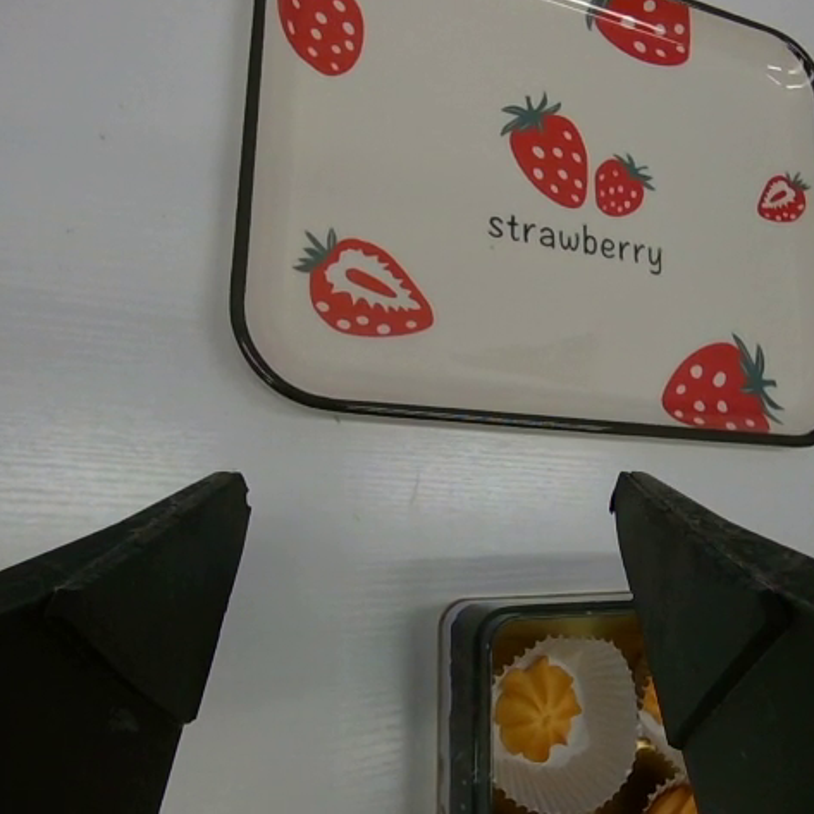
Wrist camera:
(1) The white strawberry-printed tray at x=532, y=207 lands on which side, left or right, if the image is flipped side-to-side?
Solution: left
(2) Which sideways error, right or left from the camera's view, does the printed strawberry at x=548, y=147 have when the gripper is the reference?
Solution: right
